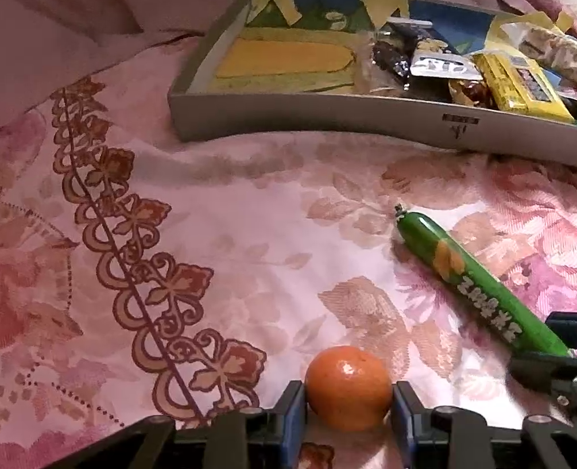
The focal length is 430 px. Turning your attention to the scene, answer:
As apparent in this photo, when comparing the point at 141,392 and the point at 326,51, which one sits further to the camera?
the point at 326,51

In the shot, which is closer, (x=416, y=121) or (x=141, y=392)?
(x=141, y=392)

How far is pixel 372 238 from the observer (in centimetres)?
21.5

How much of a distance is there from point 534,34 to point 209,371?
35.5cm

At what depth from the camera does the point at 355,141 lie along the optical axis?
25.9 centimetres

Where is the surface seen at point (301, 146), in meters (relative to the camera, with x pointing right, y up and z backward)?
(0.007, 0.053, -0.254)

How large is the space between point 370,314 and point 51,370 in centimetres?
14.7

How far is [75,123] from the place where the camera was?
286 mm

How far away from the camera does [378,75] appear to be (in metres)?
0.273

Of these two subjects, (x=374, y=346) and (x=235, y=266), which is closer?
(x=374, y=346)

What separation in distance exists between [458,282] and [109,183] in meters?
0.203

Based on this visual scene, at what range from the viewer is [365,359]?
0.141 meters

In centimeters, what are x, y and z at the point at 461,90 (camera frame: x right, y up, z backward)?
(11.5, 10.3, -26.7)

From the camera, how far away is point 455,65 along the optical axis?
247 millimetres

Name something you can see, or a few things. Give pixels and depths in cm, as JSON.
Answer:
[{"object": "little orange", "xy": [348, 388], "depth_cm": 13.3}, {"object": "pink bed cover", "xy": [230, 235], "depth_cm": 21.8}]

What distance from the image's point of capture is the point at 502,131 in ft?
0.805

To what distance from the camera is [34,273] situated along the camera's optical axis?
0.199 meters
